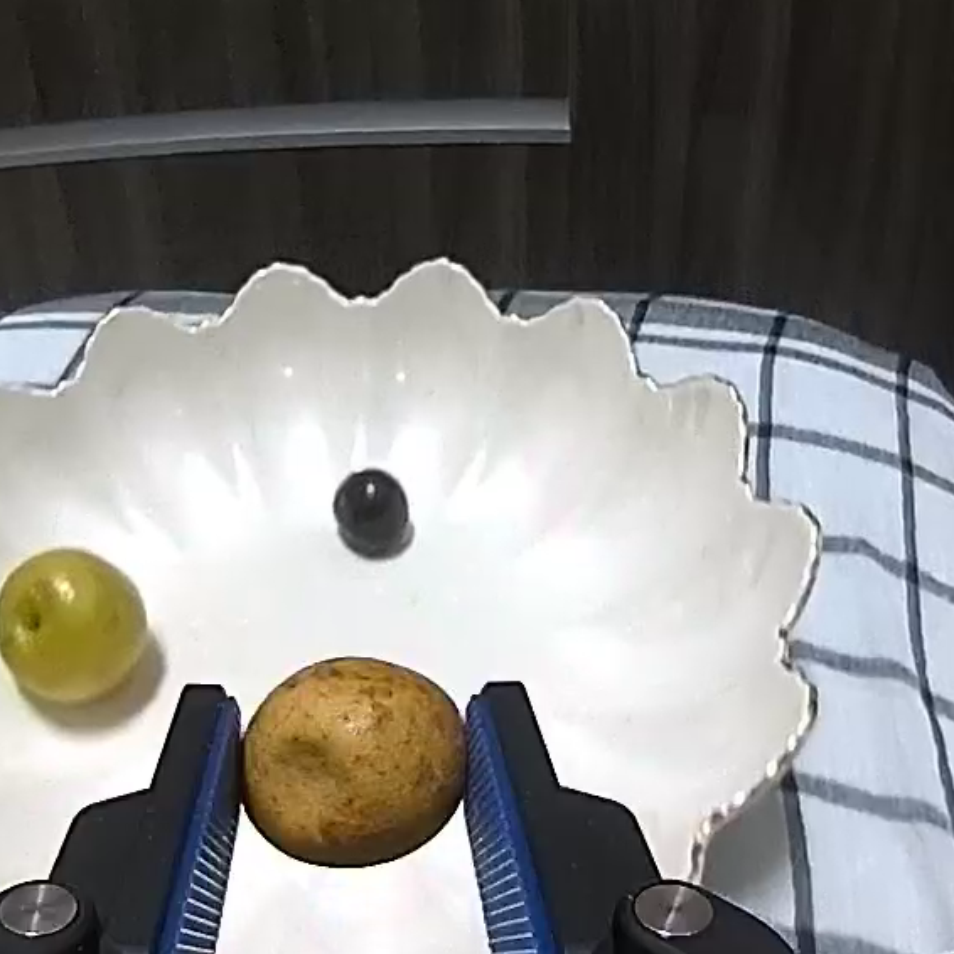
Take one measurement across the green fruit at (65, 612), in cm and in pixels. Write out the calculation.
Actual span ≈ 5.0 cm
Endpoints: (48, 549), (91, 705)
Span in the image = √((91 - 48)² + (705 - 549)²) = 162 px
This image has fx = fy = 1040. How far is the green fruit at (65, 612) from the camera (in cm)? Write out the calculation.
Depth = focal length · actual span / span in the image = 1040 · 5.0 / 162 = 32.1 cm
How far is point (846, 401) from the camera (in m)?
0.402
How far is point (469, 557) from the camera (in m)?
0.359
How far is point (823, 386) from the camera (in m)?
0.411
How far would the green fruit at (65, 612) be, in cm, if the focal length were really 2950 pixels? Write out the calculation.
Depth = focal length · actual span / span in the image = 2950 · 5.0 / 162 = 91.0 cm
